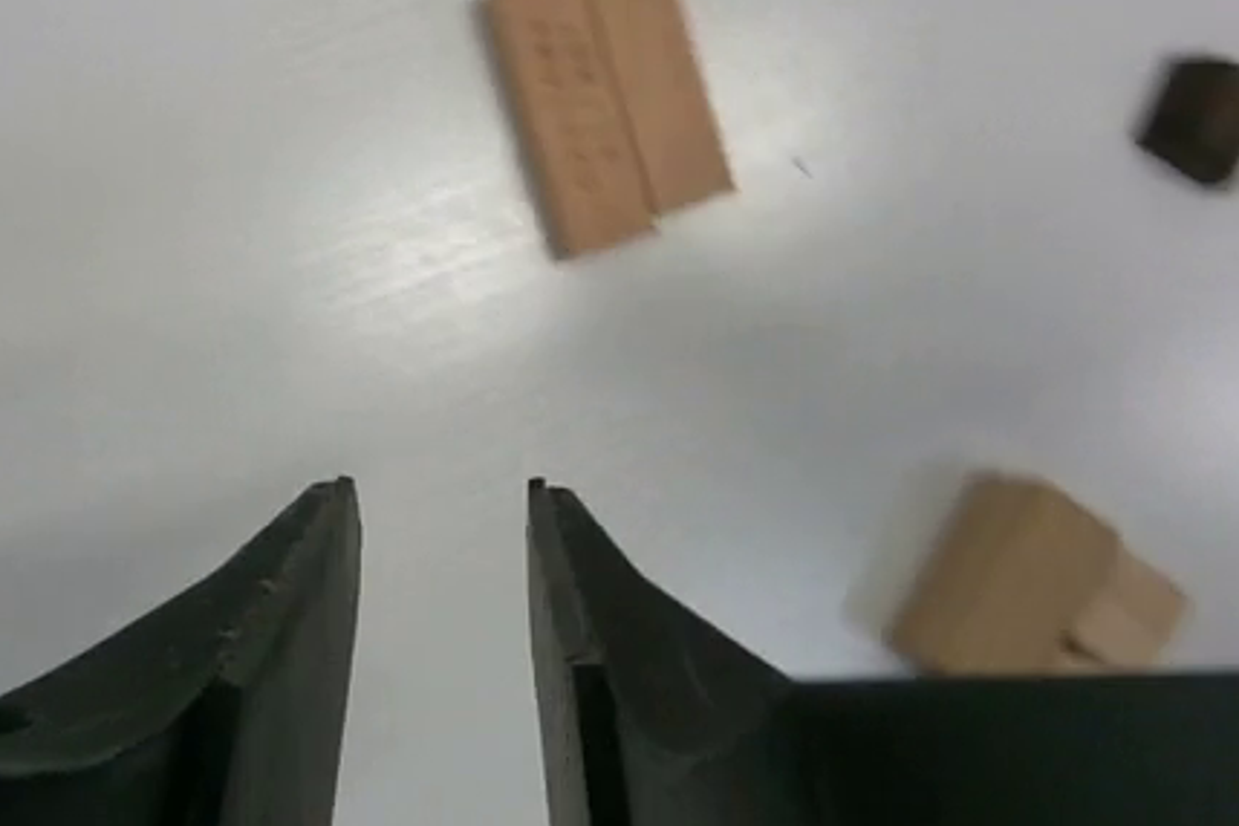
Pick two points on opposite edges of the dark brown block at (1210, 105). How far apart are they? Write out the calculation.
Actual size ≈ 3.3 cm
Edges: (1178, 168), (1233, 64)
Apparent size = √((1233 - 1178)² + (168 - 64)²) = 118 px
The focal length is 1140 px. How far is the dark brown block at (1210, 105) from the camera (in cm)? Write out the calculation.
Distance from the camera = focal length × actual size / apparent size = 1140 × 3.3 / 118 = 31.9 cm
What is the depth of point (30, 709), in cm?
7.5
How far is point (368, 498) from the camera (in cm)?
30.0
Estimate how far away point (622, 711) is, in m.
0.07
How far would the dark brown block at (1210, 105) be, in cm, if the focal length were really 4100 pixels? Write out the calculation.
Distance from the camera = focal length × actual size / apparent size = 4100 × 3.3 / 118 = 114.7 cm
